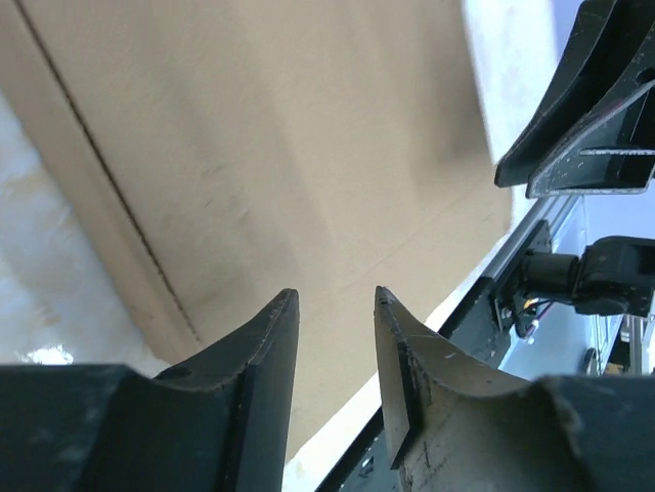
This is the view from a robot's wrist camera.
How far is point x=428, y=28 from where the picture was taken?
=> around 0.240 meters
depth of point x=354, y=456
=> around 0.328 meters
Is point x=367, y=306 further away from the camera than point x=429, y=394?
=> yes
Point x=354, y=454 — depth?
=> around 0.328 meters
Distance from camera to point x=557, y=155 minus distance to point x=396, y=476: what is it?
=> around 0.116 meters
